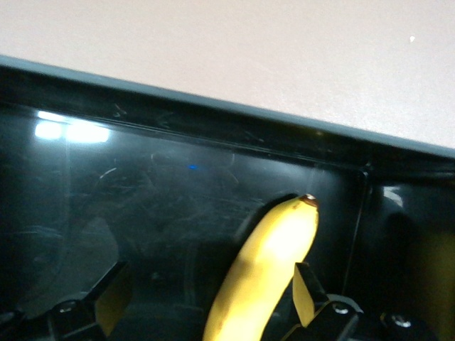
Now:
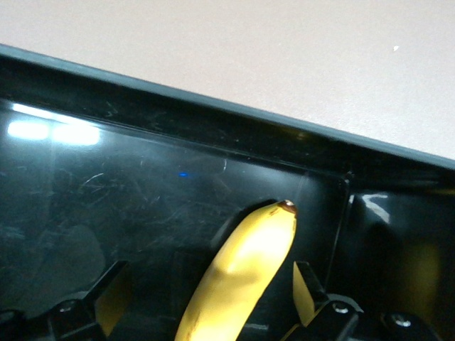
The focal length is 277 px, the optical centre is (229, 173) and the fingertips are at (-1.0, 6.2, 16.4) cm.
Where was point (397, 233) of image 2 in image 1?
[417, 223]
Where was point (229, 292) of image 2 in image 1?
[256, 283]
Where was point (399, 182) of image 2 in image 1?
[417, 174]
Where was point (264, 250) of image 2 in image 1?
[288, 243]
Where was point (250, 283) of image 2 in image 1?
[276, 275]
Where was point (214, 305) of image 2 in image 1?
[243, 296]
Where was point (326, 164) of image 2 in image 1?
[345, 158]
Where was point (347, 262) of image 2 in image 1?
[367, 252]
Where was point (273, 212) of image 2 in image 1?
[296, 206]
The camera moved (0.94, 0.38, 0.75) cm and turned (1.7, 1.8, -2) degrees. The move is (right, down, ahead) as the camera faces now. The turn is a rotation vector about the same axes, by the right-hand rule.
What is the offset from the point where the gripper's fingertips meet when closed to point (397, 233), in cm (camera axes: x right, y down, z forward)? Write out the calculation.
In image 1: (417, 223)
Lens distortion: small
Without the rotation = (417, 223) rotated by (-1.7, -1.8, 2) degrees = (404, 237)
Shift in x = 404 - 397 = 7 px, too small to triangulate
Estimated depth ≈ 16.1 cm
Right of the camera = (x - centre x) · depth / focal length = (397 - 229) · 16.1 / 277 = 9.8 cm
Down from the camera = (y - centre y) · depth / focal length = (233 - 173) · 16.1 / 277 = 3.5 cm
Offset = (right, down, depth) - fingertips = (9.8, 3.5, 16.1) - (-1.0, 6.2, 16.4) = (10.8, -2.7, -0.3) cm
Is that point where the fingertips would close? no
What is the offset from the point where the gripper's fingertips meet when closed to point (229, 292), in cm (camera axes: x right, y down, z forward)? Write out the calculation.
In image 1: (256, 283)
Lens distortion: small, but the shift is too small to rely on once the turn is undone
Estimated depth ≈ 16.4 cm
Right of the camera = (x - centre x) · depth / focal length = (229 - 229) · 16.4 / 277 = 0.0 cm
Down from the camera = (y - centre y) · depth / focal length = (292 - 173) · 16.4 / 277 = 7.0 cm
Offset = (right, down, depth) - fingertips = (0.0, 7.0, 16.4) - (-1.0, 6.2, 16.4) = (1.0, 0.8, 0.0) cm
Is that point where the fingertips would close? yes
